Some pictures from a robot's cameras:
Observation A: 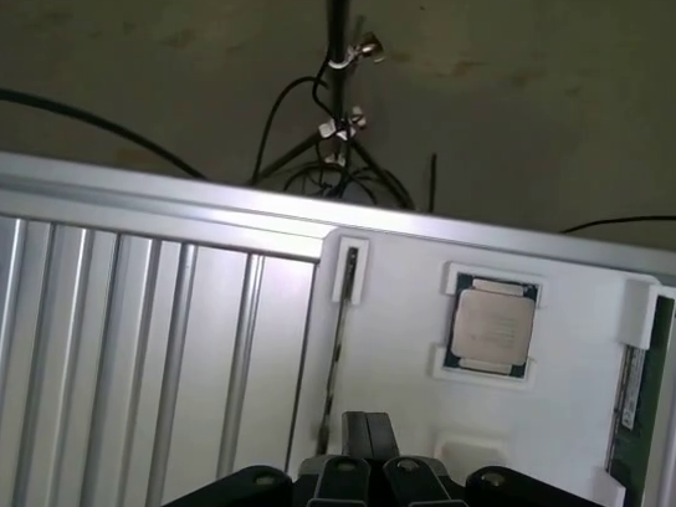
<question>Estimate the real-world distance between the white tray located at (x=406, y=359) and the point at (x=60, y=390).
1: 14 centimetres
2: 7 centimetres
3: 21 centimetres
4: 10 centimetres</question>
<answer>3</answer>
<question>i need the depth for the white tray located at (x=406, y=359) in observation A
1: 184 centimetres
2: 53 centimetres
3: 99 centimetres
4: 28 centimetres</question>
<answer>4</answer>
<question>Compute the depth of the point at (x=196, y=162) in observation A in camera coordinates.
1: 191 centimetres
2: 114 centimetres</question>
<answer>2</answer>
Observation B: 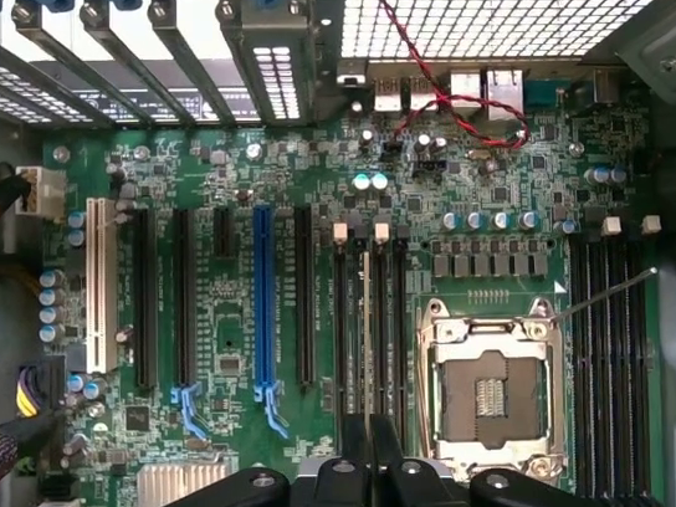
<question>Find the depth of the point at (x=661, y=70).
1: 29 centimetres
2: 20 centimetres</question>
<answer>2</answer>
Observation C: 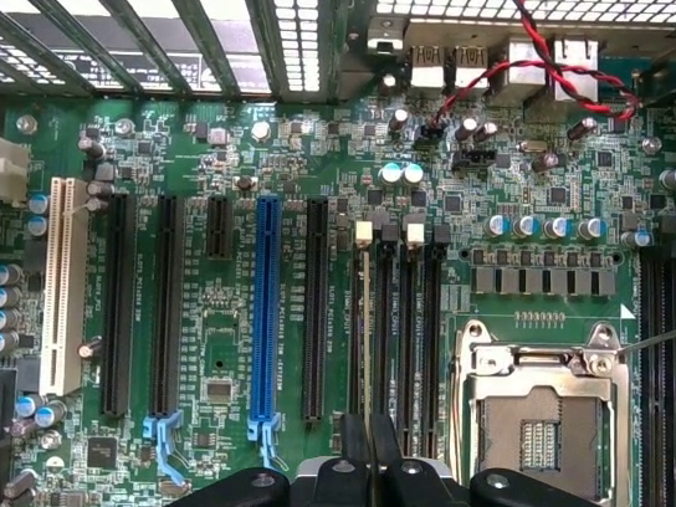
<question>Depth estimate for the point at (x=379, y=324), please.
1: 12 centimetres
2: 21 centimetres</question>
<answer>2</answer>
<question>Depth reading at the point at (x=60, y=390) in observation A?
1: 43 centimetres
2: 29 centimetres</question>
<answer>2</answer>
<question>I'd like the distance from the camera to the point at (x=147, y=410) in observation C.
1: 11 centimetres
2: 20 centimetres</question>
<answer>2</answer>
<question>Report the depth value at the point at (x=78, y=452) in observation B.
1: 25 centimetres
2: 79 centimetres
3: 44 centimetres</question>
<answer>1</answer>
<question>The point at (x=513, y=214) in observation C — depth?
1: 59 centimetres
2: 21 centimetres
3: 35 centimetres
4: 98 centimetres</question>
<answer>2</answer>
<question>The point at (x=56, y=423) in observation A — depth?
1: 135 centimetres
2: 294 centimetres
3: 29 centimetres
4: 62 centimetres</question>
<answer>3</answer>
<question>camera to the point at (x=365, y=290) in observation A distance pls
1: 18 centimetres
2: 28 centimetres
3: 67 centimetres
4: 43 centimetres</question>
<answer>2</answer>
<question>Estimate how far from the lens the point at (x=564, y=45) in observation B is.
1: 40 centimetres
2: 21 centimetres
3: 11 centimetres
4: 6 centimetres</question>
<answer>2</answer>
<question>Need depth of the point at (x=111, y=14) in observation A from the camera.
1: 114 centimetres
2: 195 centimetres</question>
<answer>1</answer>
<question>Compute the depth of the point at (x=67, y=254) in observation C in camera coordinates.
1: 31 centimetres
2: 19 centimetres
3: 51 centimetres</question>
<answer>2</answer>
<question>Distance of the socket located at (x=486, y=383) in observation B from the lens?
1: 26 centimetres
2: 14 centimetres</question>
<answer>1</answer>
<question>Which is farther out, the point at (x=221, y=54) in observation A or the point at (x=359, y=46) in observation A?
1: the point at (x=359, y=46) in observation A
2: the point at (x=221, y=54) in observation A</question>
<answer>2</answer>
